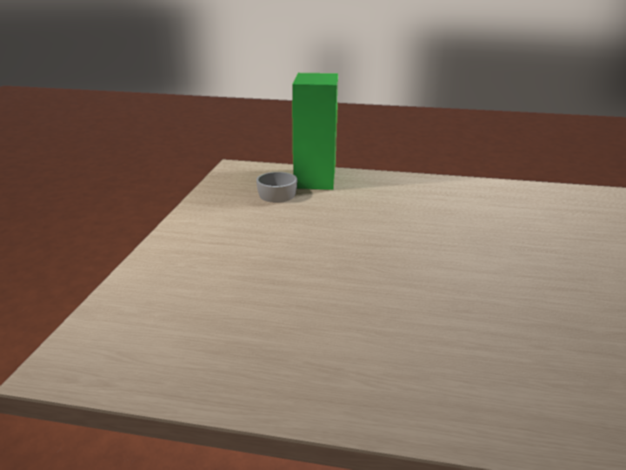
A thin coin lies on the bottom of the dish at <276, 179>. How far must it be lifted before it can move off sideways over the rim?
~0.03 metres
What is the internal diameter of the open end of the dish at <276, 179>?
~0.07 metres
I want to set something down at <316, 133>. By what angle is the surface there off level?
~90 degrees
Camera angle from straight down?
~61 degrees
